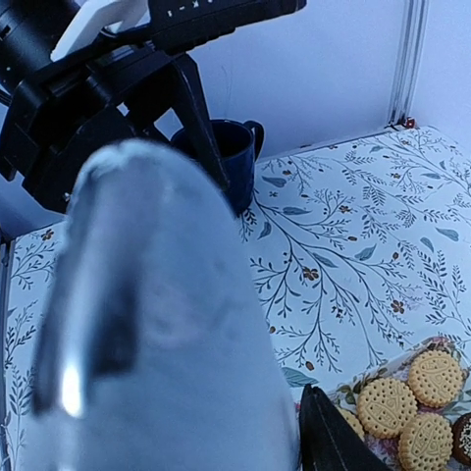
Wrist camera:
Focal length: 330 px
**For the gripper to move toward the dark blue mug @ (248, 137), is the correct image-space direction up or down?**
Up

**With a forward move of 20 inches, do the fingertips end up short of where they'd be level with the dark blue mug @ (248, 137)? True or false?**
False

